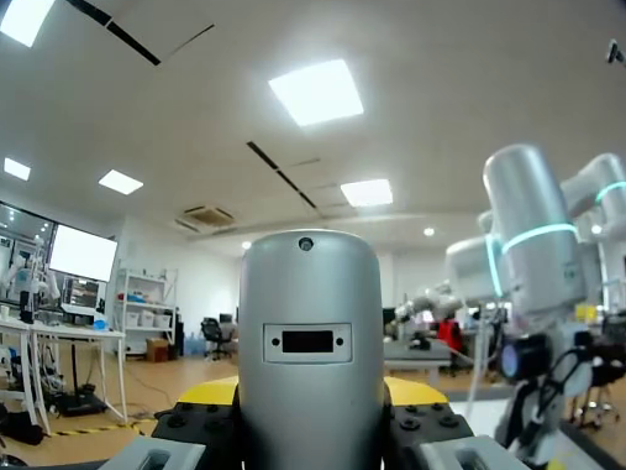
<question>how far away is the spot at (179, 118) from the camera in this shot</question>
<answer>208.7 cm.</answer>
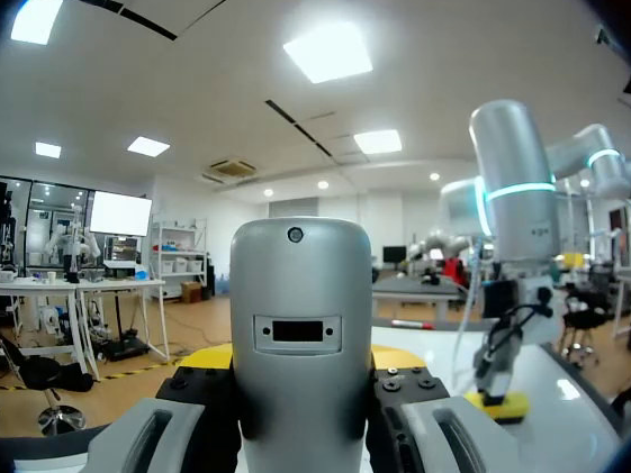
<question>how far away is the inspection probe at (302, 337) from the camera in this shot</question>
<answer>7.1 cm.</answer>
